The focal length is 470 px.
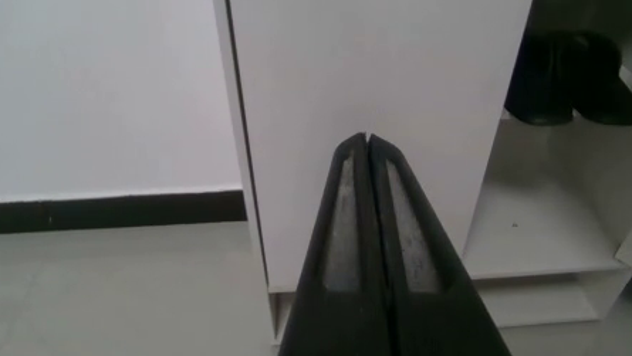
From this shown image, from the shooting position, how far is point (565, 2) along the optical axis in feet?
1.867

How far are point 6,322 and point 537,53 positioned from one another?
744 mm

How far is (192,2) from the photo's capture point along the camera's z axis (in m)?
0.536

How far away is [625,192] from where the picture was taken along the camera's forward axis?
0.531 meters

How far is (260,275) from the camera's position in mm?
481

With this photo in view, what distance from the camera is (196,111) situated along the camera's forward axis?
62.7 centimetres

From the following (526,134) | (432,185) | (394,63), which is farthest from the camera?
(526,134)

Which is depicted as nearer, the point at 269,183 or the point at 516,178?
the point at 269,183

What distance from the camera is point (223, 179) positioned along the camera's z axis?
703 millimetres

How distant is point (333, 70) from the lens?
34.0cm

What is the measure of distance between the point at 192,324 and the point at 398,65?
1.485 ft

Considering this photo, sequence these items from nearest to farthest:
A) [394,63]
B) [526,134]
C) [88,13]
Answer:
[394,63]
[88,13]
[526,134]

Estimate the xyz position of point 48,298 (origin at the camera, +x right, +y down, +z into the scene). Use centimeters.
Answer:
(-36.8, 16.7, 65.9)

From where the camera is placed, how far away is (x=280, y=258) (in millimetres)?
466

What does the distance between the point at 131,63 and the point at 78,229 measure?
304mm

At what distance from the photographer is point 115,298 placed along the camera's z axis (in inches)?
25.79

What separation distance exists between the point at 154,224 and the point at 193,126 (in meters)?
0.193

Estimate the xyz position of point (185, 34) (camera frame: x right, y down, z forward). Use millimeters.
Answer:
(-156, -171, 560)

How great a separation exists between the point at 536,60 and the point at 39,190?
688 mm

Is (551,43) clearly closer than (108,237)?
Yes

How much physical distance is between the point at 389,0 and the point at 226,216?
0.501 meters

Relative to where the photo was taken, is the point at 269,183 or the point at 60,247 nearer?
the point at 269,183

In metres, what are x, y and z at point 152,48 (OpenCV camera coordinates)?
(-0.198, -0.157, 0.570)
